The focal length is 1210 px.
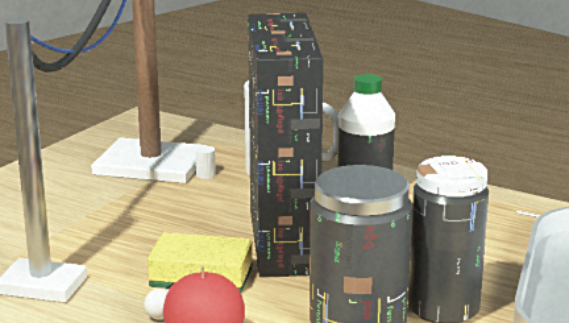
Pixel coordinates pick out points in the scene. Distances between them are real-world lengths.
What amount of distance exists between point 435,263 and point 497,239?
0.207m

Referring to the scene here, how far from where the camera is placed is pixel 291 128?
3.600 ft

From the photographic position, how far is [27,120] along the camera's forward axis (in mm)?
1060

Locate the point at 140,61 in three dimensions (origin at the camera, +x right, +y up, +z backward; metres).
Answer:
(-0.162, 0.113, -1.357)

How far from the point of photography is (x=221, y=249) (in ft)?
3.733

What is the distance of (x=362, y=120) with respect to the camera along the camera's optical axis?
1283mm

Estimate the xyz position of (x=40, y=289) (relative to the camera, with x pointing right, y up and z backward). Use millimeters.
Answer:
(-226, -118, -1103)

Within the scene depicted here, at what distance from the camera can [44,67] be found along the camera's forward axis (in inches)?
42.92

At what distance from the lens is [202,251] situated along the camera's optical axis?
1135mm

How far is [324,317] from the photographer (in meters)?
1.034

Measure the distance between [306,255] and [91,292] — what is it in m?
0.206

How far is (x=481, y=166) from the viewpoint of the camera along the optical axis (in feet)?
3.426
